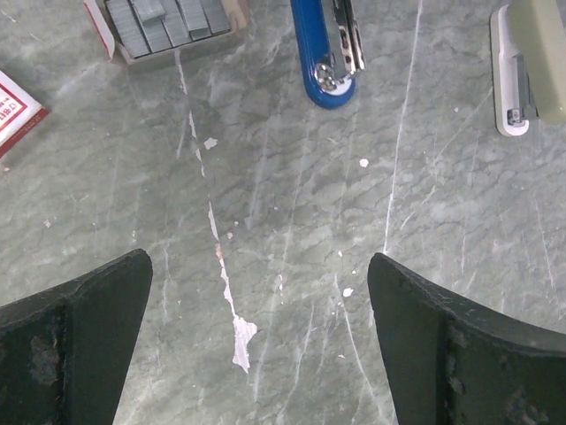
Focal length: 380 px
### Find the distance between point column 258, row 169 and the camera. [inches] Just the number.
10.0

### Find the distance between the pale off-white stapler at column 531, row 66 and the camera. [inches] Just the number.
11.5

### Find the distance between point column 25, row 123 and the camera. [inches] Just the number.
7.7

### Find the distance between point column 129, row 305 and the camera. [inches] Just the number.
4.9

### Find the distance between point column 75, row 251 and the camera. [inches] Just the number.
8.5

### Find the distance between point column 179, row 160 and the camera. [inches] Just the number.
9.3

